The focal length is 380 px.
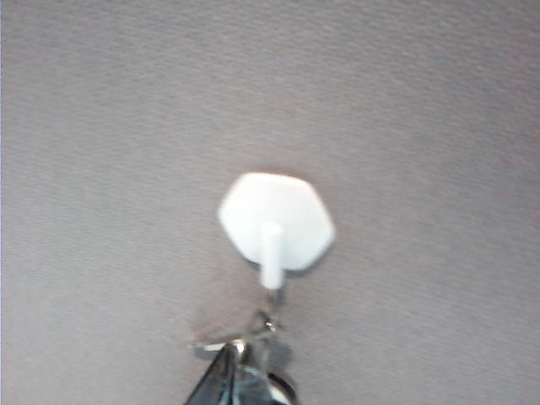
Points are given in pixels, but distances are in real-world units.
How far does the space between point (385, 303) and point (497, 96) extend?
2.49 inches

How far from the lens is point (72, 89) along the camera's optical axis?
0.103 metres

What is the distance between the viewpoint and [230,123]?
9.7 cm

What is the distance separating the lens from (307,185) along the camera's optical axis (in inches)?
3.91

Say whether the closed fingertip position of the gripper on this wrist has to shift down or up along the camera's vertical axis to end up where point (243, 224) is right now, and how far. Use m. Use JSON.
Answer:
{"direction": "up", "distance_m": 0.030}

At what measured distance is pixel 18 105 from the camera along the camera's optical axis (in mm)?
110

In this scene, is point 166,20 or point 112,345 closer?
point 166,20

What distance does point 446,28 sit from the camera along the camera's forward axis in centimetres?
7.6

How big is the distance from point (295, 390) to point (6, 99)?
0.444 feet

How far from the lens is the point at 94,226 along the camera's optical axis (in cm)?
12.7

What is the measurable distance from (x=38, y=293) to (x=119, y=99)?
0.324 ft

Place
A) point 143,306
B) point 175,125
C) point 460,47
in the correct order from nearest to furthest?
point 460,47
point 175,125
point 143,306

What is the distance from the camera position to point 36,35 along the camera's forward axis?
98mm

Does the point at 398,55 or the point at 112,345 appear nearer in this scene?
the point at 398,55

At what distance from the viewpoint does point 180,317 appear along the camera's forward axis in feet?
0.460

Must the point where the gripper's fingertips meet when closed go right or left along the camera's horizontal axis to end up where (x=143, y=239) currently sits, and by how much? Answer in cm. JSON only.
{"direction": "left", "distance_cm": 3.4}

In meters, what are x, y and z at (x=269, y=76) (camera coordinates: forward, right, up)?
(0.089, -0.001, 0.029)

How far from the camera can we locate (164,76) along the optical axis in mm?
95

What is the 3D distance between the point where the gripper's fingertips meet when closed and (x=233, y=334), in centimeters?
4.4

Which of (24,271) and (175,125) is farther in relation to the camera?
(24,271)

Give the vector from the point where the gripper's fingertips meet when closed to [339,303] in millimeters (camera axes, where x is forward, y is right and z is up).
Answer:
(22, 29, 6)

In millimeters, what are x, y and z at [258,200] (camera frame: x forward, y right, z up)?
(105, -4, 0)

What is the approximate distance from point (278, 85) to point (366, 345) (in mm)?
86

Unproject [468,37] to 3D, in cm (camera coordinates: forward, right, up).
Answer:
(7.6, 3.8, 3.2)

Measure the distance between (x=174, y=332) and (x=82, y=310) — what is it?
0.130 feet

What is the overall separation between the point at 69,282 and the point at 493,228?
14.3cm

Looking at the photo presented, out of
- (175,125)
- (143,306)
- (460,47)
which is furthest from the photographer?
(143,306)
